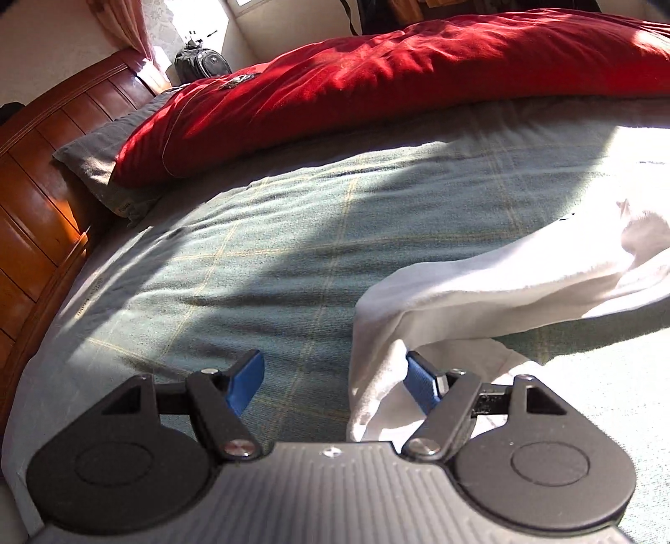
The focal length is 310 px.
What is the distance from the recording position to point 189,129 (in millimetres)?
569

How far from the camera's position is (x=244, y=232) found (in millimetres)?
371

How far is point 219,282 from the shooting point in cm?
32.0

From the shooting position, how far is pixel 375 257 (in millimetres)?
256

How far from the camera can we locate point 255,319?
0.858 feet

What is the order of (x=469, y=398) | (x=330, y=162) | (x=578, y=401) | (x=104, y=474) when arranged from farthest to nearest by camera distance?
(x=330, y=162) > (x=578, y=401) > (x=469, y=398) > (x=104, y=474)

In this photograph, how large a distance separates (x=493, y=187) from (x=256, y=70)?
73.6 centimetres

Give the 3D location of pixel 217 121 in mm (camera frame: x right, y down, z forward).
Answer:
(-225, -318, 530)

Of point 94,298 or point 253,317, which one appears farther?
point 94,298

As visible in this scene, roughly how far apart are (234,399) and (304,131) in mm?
469

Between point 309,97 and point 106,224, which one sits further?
point 106,224

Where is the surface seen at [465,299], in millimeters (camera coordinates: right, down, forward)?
(63, 8, 137)

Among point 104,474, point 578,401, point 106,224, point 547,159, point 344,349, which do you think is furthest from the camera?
point 106,224

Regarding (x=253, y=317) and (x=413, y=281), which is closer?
(x=413, y=281)

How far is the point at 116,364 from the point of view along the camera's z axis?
11.79 inches

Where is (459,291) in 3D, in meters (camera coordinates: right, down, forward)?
(0.059, 0.004, 0.135)

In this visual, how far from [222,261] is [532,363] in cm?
32.1

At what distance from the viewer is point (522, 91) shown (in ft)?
1.080

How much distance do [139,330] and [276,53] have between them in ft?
7.334

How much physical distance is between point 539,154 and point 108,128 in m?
1.091

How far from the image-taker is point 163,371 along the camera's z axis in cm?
26.1

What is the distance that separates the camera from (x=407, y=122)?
0.410 m

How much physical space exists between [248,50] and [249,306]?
233.2cm
